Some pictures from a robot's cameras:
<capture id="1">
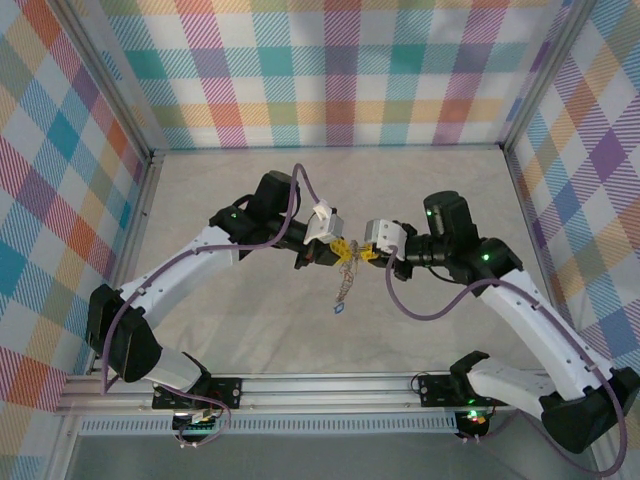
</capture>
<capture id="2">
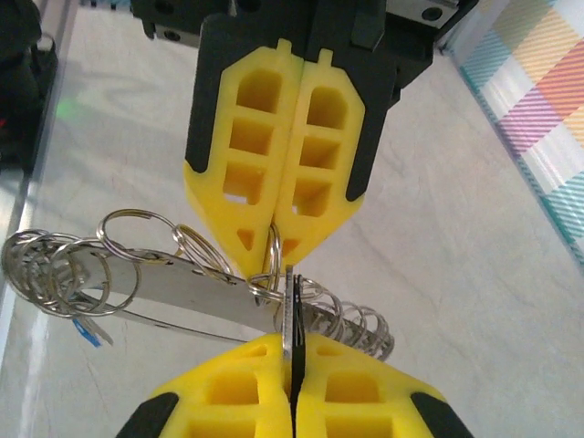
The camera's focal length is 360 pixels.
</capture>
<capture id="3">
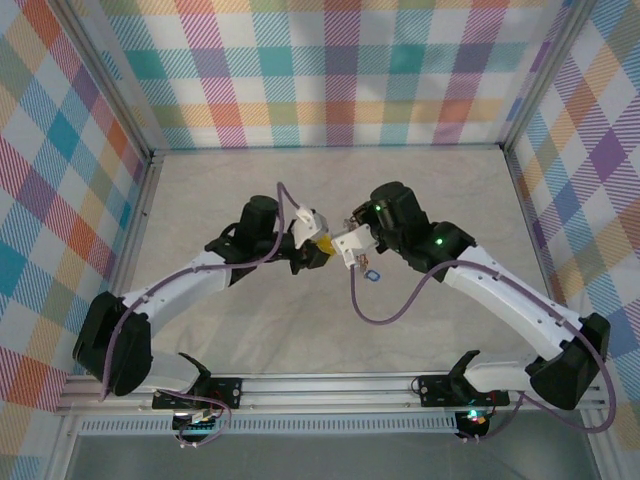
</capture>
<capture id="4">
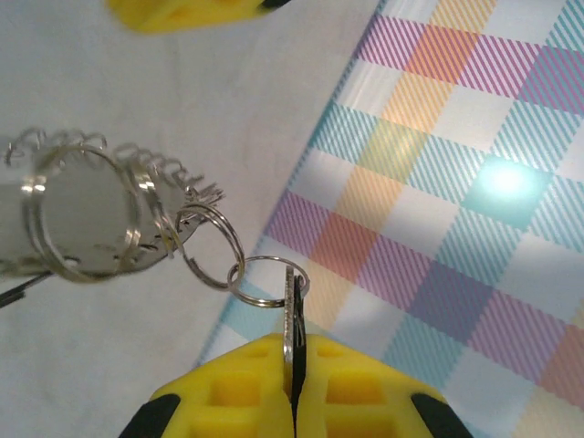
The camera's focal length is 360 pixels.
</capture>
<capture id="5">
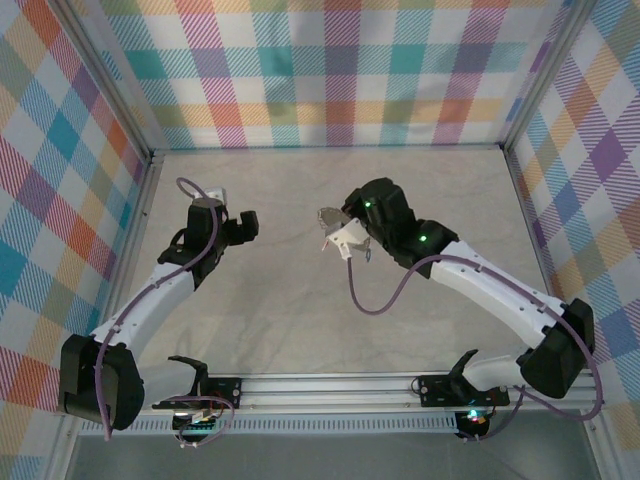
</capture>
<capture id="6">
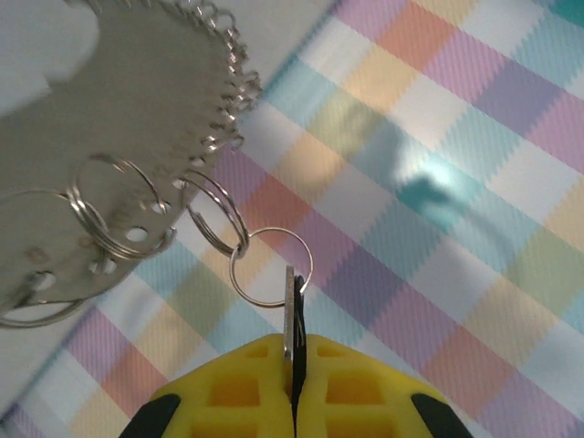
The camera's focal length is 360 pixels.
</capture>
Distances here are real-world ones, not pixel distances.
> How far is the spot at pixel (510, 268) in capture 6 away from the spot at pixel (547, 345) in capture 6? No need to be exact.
Best guess: 0.11 metres.
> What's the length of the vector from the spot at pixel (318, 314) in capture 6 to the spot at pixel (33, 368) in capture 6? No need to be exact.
~0.44 metres
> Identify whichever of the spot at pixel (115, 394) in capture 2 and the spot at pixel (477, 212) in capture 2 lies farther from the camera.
The spot at pixel (477, 212) in capture 2 lies farther out.
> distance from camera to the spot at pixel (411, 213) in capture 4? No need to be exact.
The camera is 0.55 metres from the spot at pixel (411, 213) in capture 4.
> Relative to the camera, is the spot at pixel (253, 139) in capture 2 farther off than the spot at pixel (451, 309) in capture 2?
No
